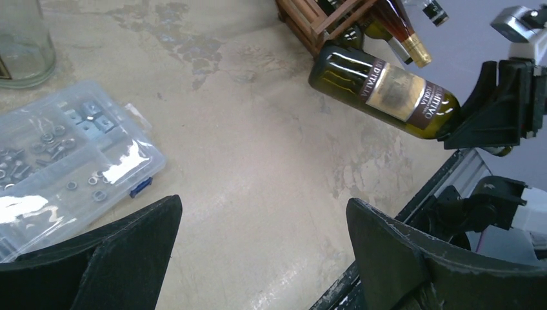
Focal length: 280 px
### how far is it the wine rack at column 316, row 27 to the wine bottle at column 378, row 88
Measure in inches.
About 4.5in.

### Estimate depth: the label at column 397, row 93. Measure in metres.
About 0.359m.

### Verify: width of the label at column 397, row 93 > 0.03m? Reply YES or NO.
YES.

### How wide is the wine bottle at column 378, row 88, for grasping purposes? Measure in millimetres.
About 70mm.

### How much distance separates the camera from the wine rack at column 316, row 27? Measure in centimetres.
About 36.5cm.

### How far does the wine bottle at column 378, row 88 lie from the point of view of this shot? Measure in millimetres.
About 360mm.

